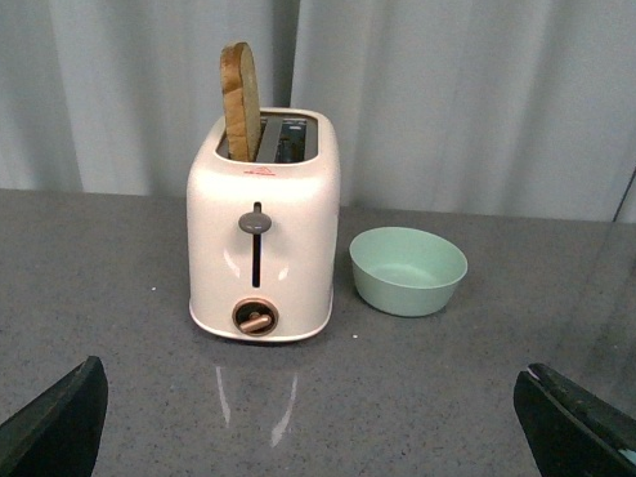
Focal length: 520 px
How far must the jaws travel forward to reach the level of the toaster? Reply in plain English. Something like 26.5cm.
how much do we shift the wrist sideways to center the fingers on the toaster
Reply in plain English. It's 0.7cm left.
